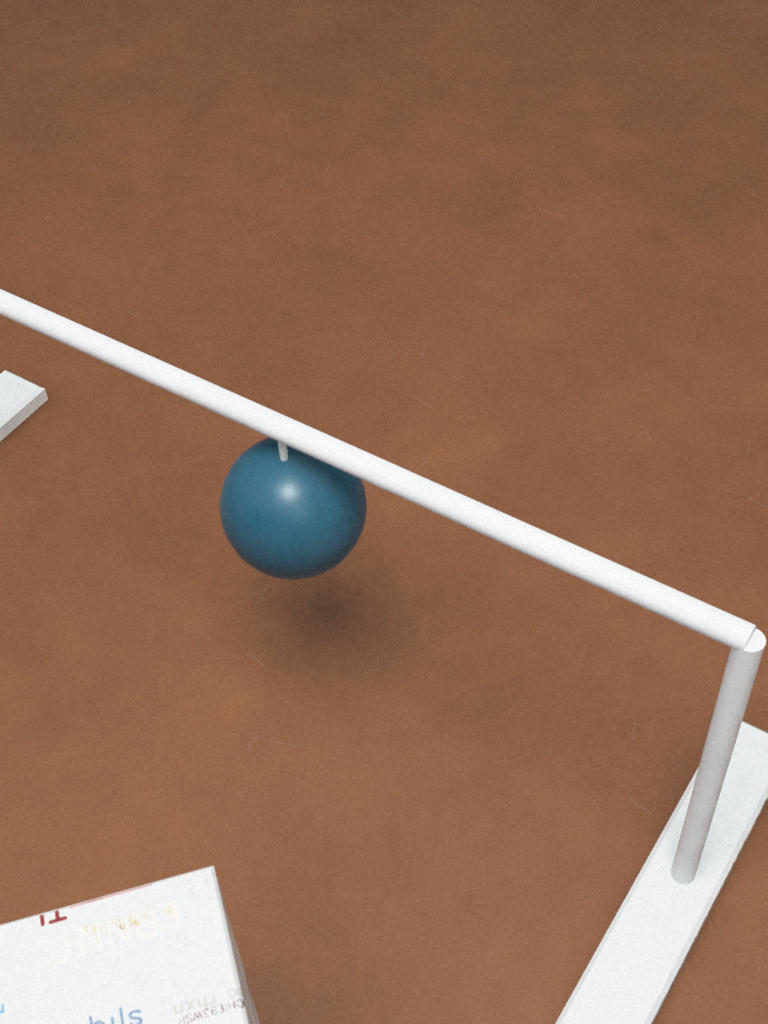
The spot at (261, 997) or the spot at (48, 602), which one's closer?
The spot at (261, 997), by the look of it.
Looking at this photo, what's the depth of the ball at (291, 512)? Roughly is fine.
Approximately 488 millimetres.
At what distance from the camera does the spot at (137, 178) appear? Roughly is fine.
Estimated at 883 millimetres.
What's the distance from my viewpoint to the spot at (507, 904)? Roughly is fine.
Estimated at 540 millimetres.
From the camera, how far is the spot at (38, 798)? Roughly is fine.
The depth is 580 millimetres.
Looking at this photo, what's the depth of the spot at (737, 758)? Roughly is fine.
567 millimetres, roughly.
